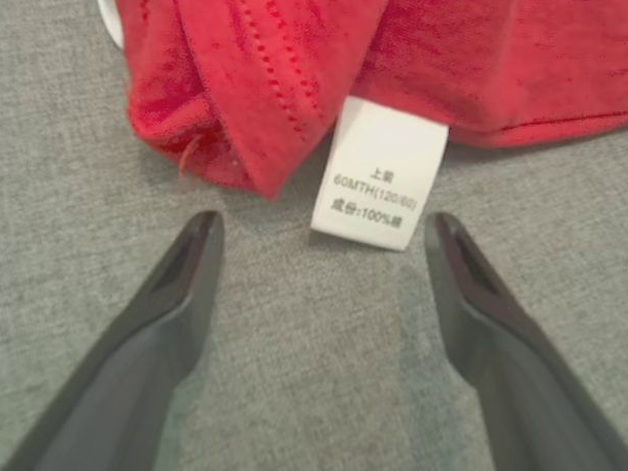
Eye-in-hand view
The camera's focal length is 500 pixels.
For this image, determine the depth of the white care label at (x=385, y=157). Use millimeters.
111 millimeters
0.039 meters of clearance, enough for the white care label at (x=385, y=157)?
yes
